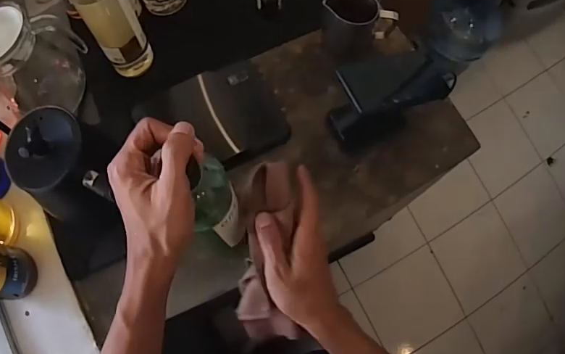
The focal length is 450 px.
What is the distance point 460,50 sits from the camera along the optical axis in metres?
1.396

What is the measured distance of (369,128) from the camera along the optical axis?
60.5cm

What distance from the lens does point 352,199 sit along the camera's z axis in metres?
0.580

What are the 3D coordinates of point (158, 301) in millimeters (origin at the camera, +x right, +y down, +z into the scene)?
(-94, 98, 329)

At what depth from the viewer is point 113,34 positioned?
0.532m

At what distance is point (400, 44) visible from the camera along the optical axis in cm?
66.2

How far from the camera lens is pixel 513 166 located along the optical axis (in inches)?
56.93

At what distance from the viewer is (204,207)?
36.0 cm

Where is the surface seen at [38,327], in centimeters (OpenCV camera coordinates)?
(-32.6, 21.2, 51.6)

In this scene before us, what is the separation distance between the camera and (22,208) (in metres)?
0.560

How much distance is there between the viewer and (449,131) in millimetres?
616
